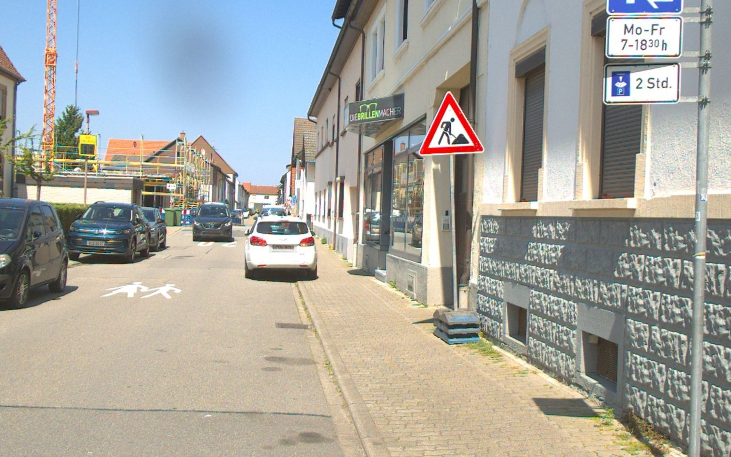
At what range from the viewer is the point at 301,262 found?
61.1 feet

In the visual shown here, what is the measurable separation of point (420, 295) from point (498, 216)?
4.89 meters

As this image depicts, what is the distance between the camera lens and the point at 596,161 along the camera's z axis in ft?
22.7

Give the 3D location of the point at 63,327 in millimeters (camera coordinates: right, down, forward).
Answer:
(-3942, 1232, 10066)

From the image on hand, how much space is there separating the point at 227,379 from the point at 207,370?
0.57 metres

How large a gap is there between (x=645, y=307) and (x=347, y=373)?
10.2 ft

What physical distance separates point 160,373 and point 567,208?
4.12m

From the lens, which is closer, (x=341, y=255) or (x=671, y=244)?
(x=671, y=244)

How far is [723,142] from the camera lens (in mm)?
4970

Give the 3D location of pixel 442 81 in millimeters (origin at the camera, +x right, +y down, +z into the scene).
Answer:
(1263, -2303, 12879)

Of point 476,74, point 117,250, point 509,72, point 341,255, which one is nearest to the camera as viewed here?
point 509,72

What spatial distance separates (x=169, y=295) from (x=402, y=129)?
235 inches

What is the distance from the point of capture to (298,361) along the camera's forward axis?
28.1ft

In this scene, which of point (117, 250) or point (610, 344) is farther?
point (117, 250)

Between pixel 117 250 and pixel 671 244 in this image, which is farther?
pixel 117 250

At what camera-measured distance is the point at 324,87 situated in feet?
120

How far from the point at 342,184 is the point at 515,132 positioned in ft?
70.5

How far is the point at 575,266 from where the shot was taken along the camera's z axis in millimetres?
7159

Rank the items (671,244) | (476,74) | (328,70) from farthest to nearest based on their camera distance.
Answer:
1. (328,70)
2. (476,74)
3. (671,244)

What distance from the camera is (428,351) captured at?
901 centimetres

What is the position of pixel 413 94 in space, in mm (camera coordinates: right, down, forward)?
(959, -2550, 15585)

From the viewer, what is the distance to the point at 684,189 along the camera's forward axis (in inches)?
206

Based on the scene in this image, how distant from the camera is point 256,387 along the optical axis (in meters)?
7.25
